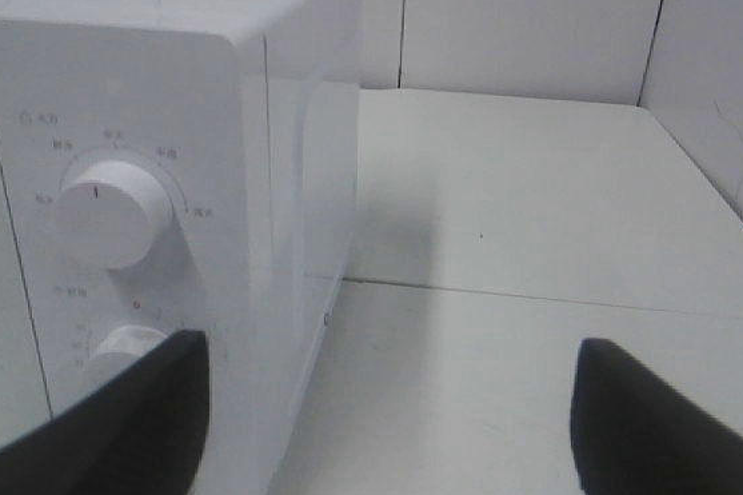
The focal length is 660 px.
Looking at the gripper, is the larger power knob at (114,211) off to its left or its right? left
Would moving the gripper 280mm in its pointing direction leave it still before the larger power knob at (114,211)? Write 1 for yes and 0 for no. 0
